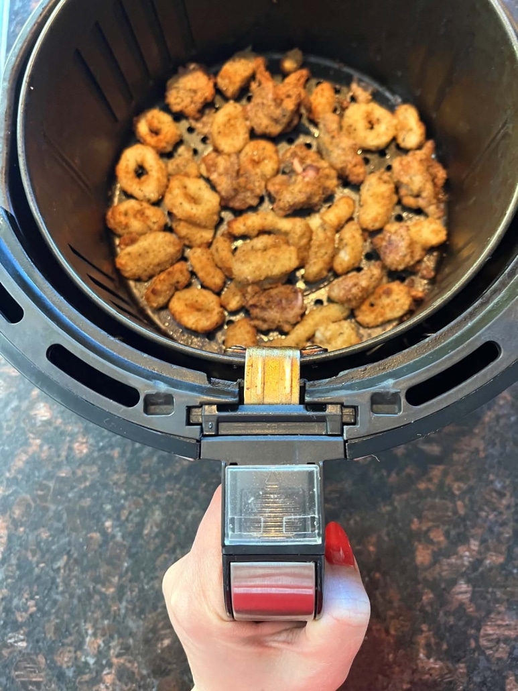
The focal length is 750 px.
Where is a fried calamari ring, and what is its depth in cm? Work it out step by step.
Position in the image: (135, 217)
Edges: (106, 217), (166, 218)
Size in pixels = sqrt((166 - 106)**2 + (218 - 217)**2) = 60 px
Real size ~ 3.6 cm
Depth = focal length * real size / size in pixels = 750 * 3.6 / 60 = 45.0 cm
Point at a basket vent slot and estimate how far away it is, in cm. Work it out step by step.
Position in the image: (92, 376)
Edges: (47, 350), (137, 403)
Size in pixels = sqrt((137 - 47)**2 + (403 - 350)**2) = 104 px
Real size ~ 4.5 cm
Depth = focal length * real size / size in pixels = 750 * 4.5 / 104 = 32.5 cm
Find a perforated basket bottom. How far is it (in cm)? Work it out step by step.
Position in the image: (285, 141)
Edges: (185, 343), (376, 84)
Size in pixels = sqrt((376 - 185)**2 + (343 - 84)**2) = 322 px
Real size ~ 19.9 cm
Depth = focal length * real size / size in pixels = 750 * 19.9 / 322 = 46.4 cm
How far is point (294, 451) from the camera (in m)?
0.301
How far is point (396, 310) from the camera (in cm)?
42.6
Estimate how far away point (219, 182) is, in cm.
45.1
